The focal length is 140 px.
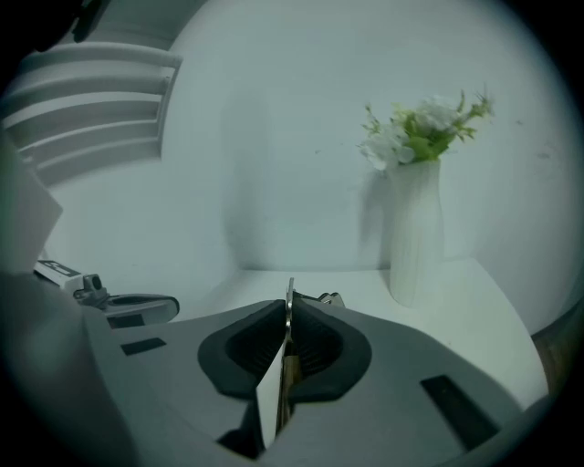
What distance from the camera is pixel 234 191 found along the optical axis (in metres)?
0.454

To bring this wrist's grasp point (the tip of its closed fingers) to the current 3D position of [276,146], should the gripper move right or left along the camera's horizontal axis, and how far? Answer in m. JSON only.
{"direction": "left", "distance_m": 0.033}

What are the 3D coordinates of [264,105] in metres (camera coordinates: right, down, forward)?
(-0.077, -0.343, 0.295)

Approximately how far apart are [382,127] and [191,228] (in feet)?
3.082

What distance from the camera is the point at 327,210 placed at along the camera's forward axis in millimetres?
334

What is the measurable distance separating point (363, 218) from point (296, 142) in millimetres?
244

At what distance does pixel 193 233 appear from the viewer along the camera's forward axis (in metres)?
0.728

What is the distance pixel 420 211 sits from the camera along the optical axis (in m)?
0.145

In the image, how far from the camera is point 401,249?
19.4cm

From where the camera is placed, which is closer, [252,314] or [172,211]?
[252,314]

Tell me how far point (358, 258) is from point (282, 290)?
22.8 cm

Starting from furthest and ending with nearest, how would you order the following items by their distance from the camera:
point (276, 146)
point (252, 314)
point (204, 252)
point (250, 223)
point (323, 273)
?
point (204, 252), point (250, 223), point (323, 273), point (276, 146), point (252, 314)

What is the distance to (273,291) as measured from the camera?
1.271 feet

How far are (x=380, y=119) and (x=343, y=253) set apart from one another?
325 mm

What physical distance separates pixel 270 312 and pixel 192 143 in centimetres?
73.9

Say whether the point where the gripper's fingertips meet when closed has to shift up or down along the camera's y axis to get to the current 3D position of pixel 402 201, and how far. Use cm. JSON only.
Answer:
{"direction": "up", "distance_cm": 9.6}

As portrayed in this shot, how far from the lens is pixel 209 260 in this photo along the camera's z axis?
29.12 inches

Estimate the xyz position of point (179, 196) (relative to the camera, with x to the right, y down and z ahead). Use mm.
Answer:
(-680, -206, 682)

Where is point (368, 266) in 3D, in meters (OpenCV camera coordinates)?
(0.201, 0.096, 0.332)

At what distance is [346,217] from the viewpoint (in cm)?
31.8

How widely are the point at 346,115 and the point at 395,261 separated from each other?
313 mm

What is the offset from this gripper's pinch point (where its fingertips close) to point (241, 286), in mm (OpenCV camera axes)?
(-178, 151, 357)

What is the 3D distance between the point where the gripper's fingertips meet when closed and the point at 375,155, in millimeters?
192

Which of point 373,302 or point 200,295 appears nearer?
point 373,302

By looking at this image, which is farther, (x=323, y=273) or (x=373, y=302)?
(x=323, y=273)

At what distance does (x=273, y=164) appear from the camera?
0.352 m

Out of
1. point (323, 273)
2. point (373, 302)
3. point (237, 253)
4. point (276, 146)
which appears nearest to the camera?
point (373, 302)
